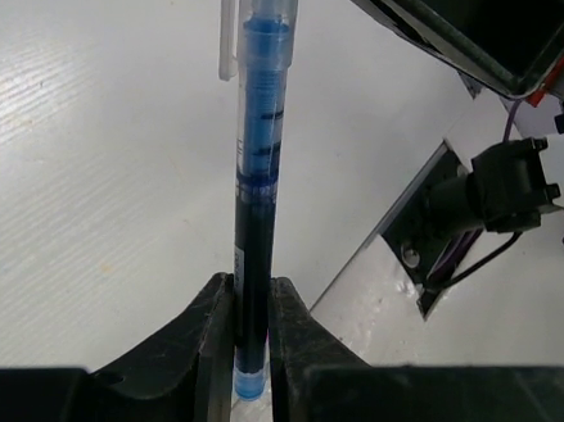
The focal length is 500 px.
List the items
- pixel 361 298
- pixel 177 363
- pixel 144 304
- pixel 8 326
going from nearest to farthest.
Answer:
pixel 177 363 → pixel 8 326 → pixel 144 304 → pixel 361 298

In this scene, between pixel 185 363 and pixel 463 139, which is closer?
pixel 185 363

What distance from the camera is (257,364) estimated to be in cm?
13.9

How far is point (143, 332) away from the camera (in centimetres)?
34.5

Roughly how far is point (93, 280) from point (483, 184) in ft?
1.244

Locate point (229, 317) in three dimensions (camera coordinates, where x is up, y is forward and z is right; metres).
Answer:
(-0.026, 0.121, -0.013)

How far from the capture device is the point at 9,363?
290 millimetres

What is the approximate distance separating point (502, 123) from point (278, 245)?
1.615 feet

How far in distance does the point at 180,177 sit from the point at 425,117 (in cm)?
37.2

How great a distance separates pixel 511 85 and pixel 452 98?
612 mm

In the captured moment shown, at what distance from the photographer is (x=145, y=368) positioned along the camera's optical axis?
7.7 cm

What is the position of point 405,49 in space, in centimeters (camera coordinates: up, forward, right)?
(20.7, 65.4, 15.8)

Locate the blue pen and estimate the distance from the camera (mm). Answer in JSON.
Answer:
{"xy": [258, 144], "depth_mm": 103}

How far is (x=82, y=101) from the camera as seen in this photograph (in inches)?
14.25

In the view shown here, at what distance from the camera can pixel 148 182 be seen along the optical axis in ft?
1.241

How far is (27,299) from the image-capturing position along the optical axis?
12.01 inches

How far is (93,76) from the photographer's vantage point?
37.2 centimetres

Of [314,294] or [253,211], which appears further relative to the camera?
[314,294]
